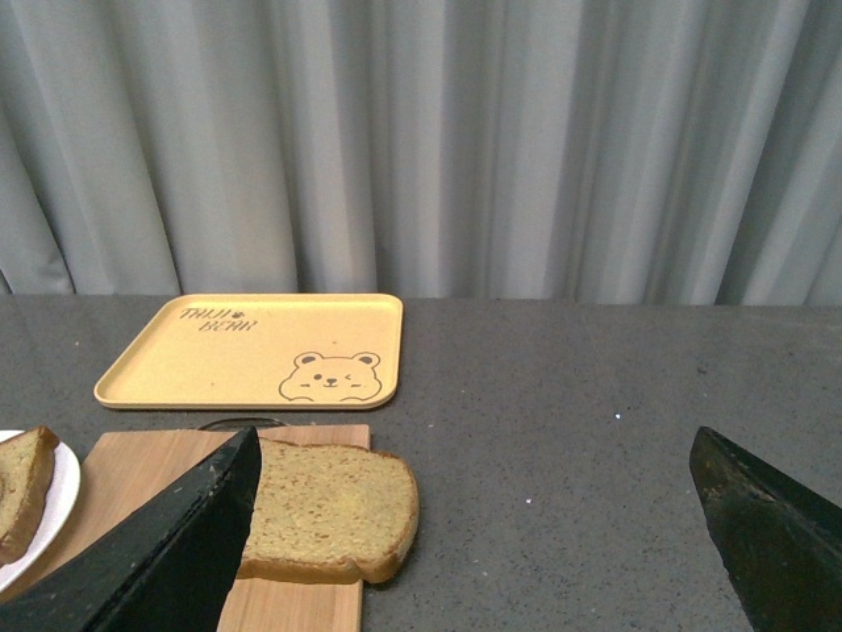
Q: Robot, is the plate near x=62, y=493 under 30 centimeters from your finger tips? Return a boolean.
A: false
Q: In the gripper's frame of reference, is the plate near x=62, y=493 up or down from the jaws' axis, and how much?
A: down by 23.6 centimeters
